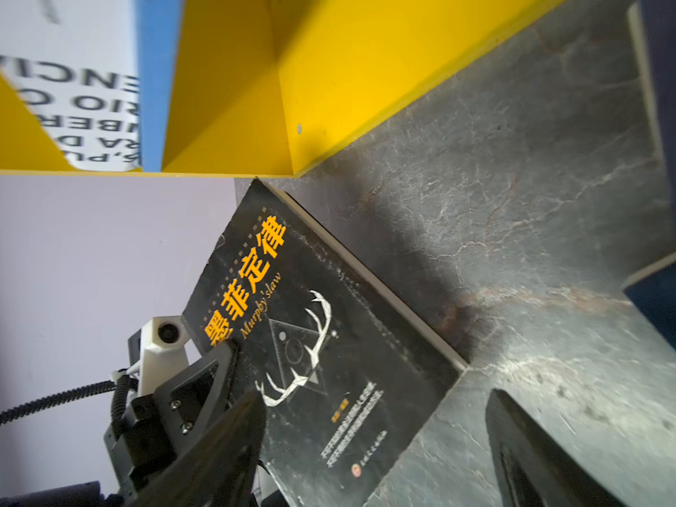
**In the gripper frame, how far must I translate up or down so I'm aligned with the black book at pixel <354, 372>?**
0.059 m down.

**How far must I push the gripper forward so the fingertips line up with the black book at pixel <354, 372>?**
About 0.064 m.

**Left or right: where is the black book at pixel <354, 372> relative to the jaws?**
Left.

